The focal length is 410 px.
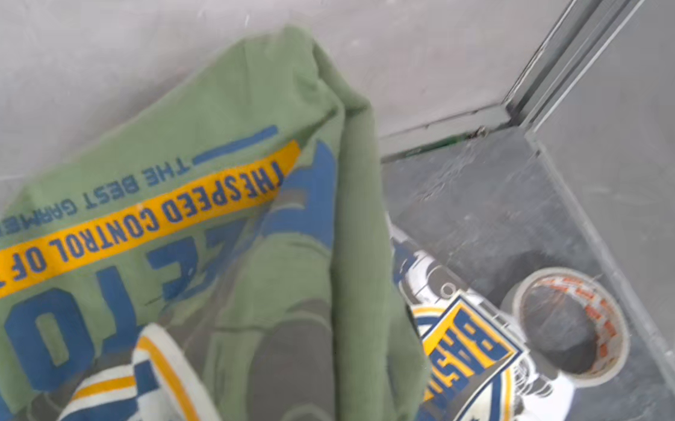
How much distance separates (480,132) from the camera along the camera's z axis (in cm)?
46.6

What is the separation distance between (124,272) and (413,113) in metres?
0.333

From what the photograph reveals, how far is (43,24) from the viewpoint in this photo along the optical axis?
21.9 centimetres

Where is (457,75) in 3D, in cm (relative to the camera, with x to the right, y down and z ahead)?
(11.0, -11.8, 41.6)

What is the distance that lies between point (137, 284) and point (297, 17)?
0.195 metres

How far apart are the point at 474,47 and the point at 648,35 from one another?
133 millimetres

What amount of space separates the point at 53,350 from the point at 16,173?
0.664 feet

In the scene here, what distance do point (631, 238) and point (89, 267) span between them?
0.475 metres

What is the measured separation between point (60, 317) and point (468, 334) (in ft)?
0.897

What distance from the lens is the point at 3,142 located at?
266 mm

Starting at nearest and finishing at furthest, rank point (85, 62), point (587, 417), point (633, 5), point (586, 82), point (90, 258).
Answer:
point (90, 258) → point (85, 62) → point (587, 417) → point (633, 5) → point (586, 82)

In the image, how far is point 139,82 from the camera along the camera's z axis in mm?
271

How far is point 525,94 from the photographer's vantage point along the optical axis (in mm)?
474

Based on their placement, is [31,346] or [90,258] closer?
[31,346]

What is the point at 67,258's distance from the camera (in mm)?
172

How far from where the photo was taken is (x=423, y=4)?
12.63 inches

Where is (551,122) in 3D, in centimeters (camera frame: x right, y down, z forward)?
(22.9, -8.7, 48.6)

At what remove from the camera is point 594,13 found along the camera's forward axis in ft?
1.290

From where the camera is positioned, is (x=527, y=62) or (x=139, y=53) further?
(x=527, y=62)

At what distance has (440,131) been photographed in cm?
45.7

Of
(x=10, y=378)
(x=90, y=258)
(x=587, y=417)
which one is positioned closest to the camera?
(x=10, y=378)

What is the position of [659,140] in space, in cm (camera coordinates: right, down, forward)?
(27.2, -5.3, 39.2)
